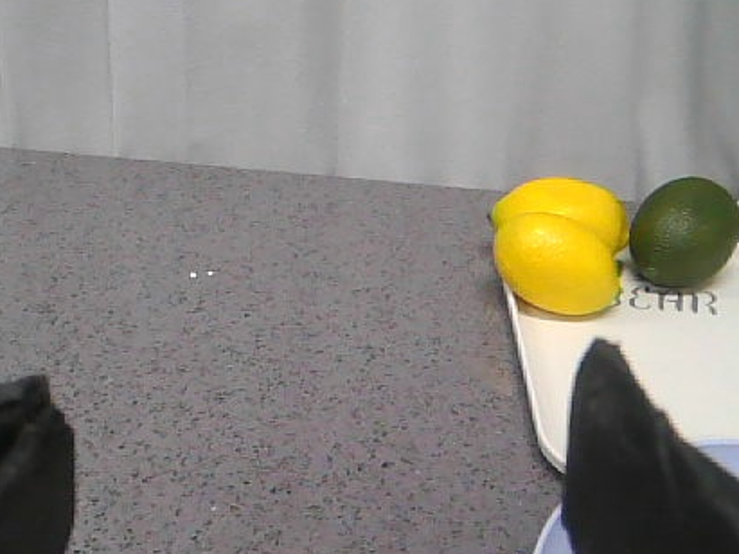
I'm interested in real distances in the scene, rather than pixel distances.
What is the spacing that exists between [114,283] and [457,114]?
0.311 m

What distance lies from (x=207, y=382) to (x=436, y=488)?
0.139 meters

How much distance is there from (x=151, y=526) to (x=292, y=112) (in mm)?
404

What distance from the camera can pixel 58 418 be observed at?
0.318 feet

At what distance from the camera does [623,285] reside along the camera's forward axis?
1.989ft

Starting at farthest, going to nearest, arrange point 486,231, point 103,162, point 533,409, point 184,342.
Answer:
point 103,162
point 486,231
point 184,342
point 533,409

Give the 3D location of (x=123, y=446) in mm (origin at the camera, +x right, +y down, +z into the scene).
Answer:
(-120, 82, 429)

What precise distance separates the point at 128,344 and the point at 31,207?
198mm

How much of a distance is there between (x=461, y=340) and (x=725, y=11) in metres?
0.339

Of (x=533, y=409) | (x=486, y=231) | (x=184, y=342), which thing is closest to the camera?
(x=533, y=409)

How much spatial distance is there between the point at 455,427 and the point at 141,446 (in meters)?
0.160

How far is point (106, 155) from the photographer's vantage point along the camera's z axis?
72.9 cm

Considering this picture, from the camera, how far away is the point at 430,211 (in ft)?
2.265

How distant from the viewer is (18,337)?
50.0 cm

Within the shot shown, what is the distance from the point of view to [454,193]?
725 mm

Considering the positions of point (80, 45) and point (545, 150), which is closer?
point (80, 45)

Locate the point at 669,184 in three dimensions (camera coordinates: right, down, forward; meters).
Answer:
(0.204, -0.063, 0.607)

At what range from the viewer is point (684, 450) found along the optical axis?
90 millimetres

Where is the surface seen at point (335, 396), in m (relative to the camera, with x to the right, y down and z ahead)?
(-0.018, 0.064, 0.476)

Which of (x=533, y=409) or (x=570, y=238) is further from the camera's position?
(x=570, y=238)

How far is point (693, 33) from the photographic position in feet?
2.214

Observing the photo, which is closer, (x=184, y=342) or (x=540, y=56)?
(x=184, y=342)

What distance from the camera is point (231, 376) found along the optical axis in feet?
1.588
